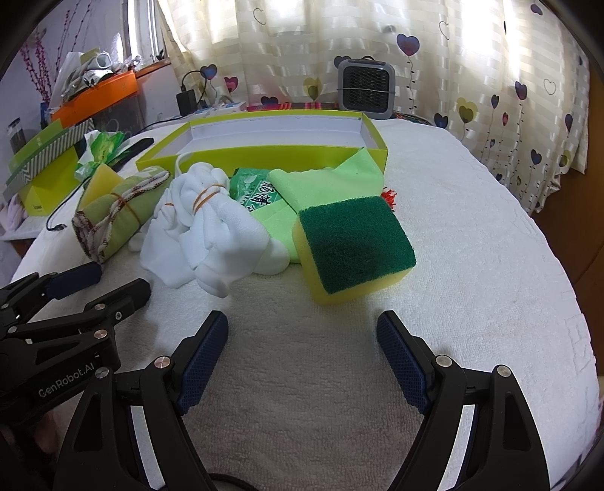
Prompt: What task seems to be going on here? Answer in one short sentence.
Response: A gripper seems to be about to pick up or sort soft items on a table, perhaps using the open box.

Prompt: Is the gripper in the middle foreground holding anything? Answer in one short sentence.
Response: No, its jaws are open with nothing between them.

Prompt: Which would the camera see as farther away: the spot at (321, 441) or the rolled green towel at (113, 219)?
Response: Out of the spot at (321, 441) and the rolled green towel at (113, 219), the one further from the camera is the rolled green towel at (113, 219).

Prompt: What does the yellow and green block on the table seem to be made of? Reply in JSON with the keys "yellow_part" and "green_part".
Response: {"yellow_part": "sponge foam", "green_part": "abrasive scouring fibre"}

